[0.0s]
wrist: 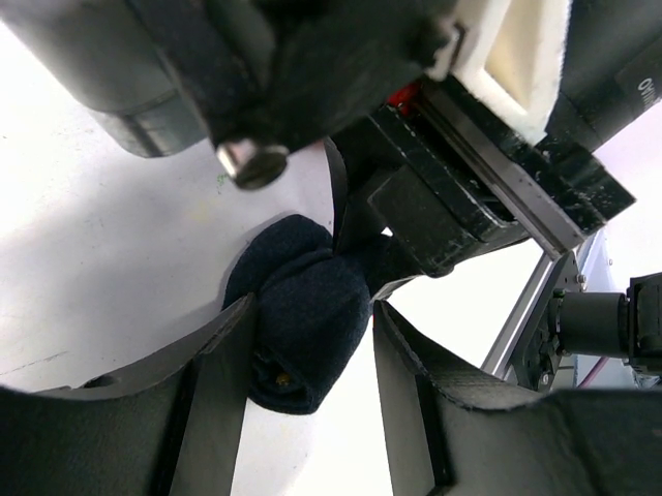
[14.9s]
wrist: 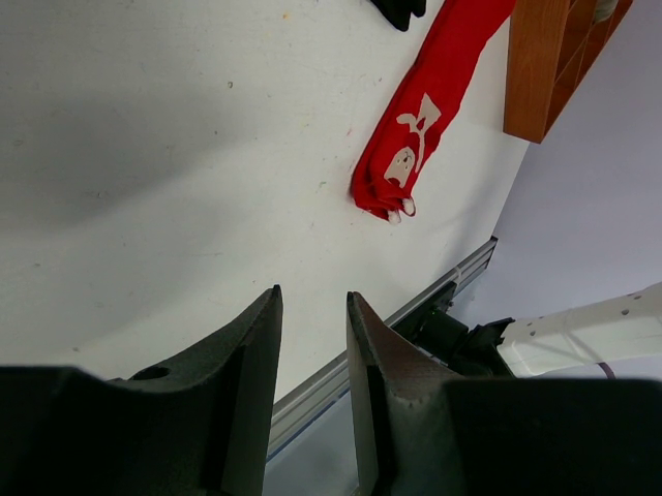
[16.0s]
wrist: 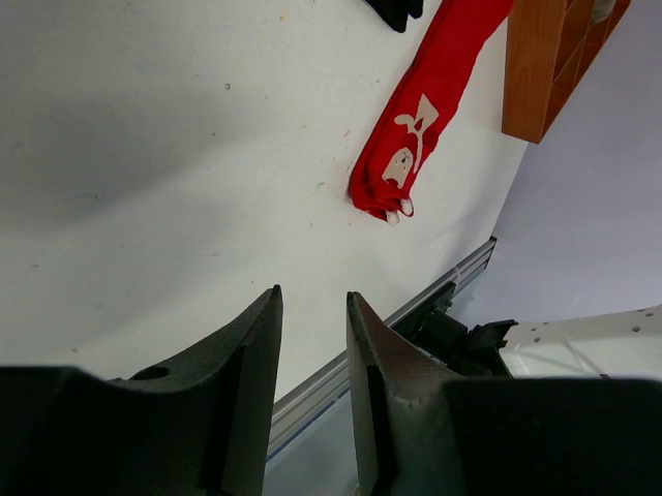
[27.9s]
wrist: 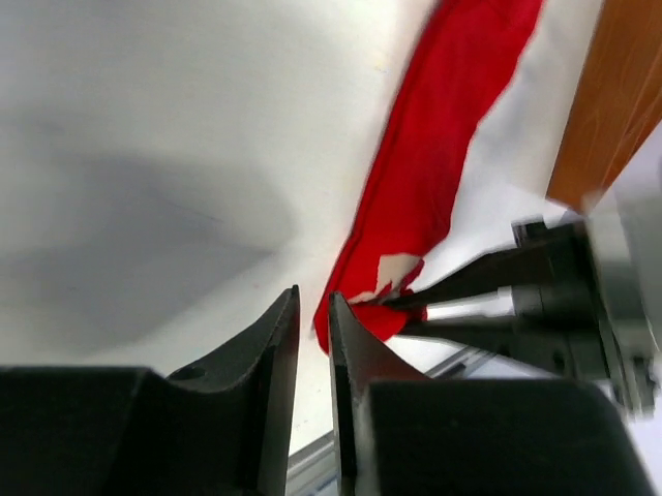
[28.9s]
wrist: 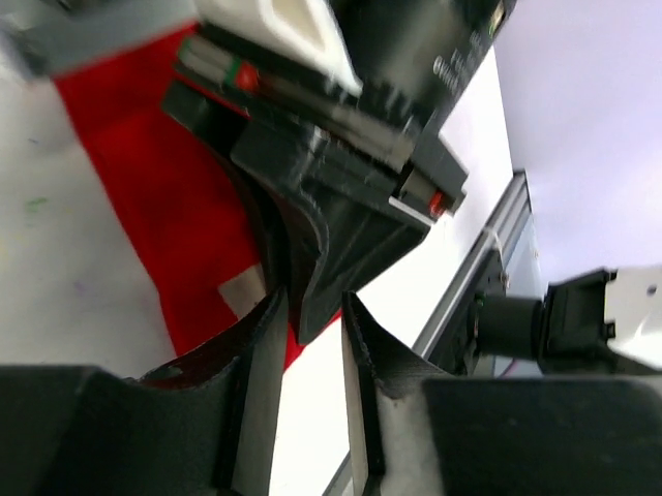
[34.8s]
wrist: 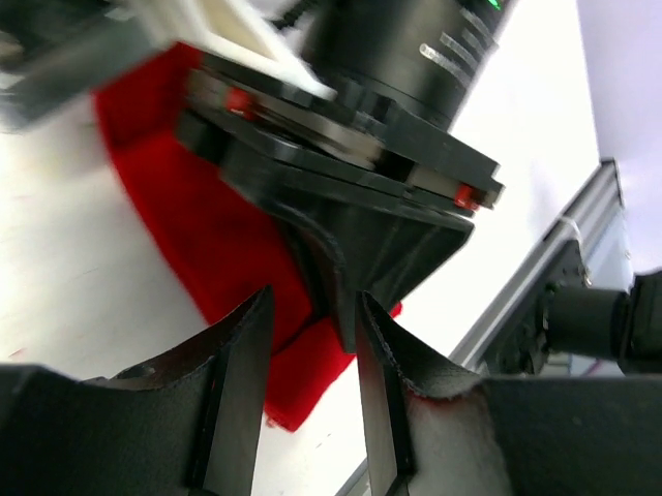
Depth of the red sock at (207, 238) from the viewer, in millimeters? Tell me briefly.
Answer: The estimated depth of the red sock at (207, 238) from the camera is 168 millimetres.
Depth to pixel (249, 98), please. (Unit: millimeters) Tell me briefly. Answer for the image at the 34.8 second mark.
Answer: From the lens, pixel (249, 98) is about 104 millimetres away.
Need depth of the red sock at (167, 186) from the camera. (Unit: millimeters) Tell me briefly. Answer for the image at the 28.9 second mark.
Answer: The red sock at (167, 186) has a depth from the camera of 162 millimetres.
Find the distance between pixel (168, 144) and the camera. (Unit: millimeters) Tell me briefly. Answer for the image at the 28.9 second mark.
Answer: The depth of pixel (168, 144) is 161 millimetres.
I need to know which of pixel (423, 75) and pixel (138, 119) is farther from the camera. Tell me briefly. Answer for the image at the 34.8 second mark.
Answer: For pixel (423, 75) versus pixel (138, 119), the deeper object is pixel (138, 119).
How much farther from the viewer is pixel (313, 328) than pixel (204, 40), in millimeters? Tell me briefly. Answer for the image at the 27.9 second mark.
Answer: The difference in camera distance, pixel (313, 328) minus pixel (204, 40), is 115 millimetres.
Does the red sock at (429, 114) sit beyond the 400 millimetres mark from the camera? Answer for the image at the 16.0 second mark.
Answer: No.
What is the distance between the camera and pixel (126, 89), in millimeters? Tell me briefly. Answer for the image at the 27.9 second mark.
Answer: The z-distance from the camera to pixel (126, 89) is 104 millimetres.
